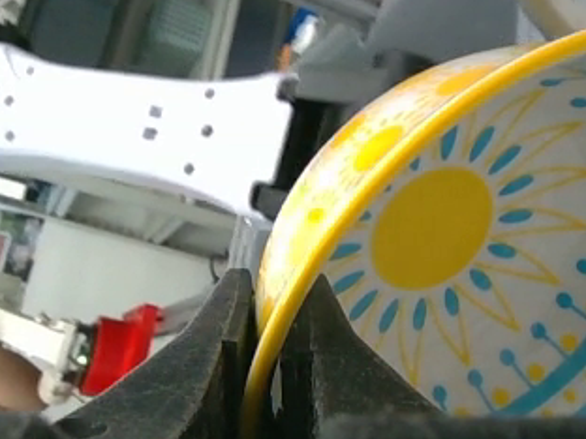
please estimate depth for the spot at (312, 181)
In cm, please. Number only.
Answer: 12.4
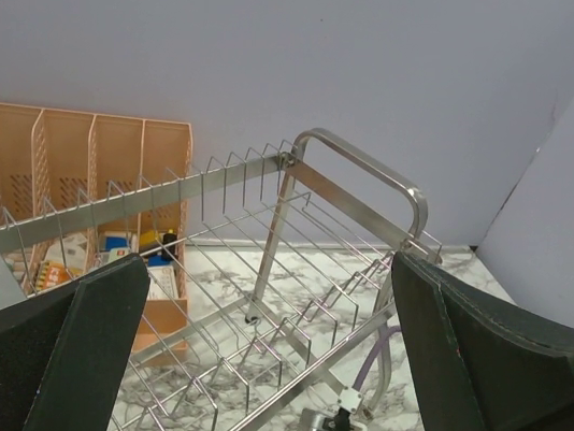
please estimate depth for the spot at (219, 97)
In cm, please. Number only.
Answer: 77.1
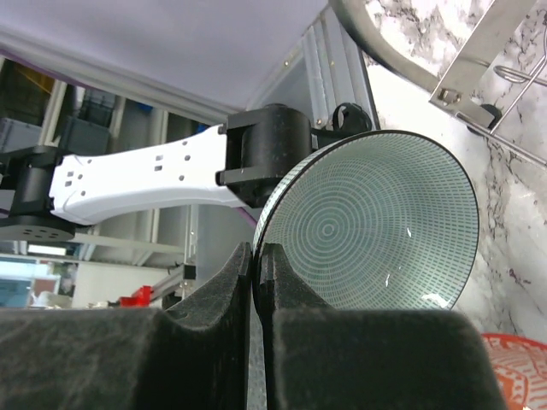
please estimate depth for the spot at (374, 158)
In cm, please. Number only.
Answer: 15.4
